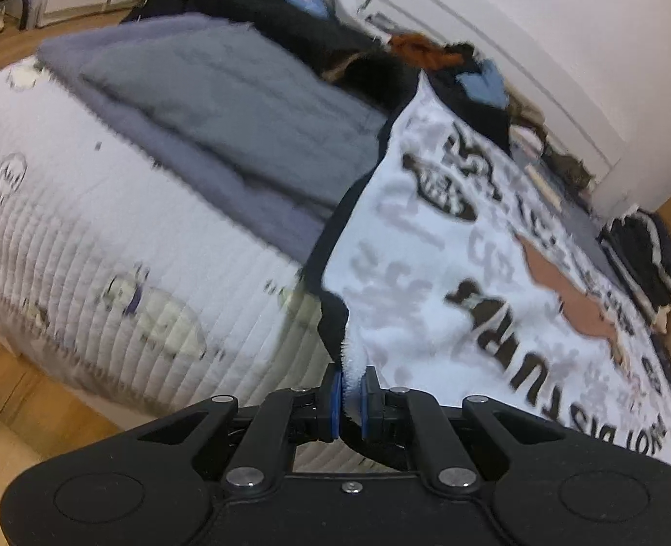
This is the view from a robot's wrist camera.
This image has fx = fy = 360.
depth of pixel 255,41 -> 42 cm
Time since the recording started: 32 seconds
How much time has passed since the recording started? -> 32 seconds have passed since the recording started.
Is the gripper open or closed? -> The gripper is nearly closed, with its fingers pinching the edge of a piece of fabric.
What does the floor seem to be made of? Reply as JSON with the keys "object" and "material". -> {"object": "floor", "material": "wood or wood-look laminate"}
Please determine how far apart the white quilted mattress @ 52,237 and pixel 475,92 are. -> 133 cm
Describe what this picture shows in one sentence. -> A black gripper holds the edge of a white printed blanket with dark lettering over a bed with a white quilted cover, with folded grey fabric and piles of clothes further back.
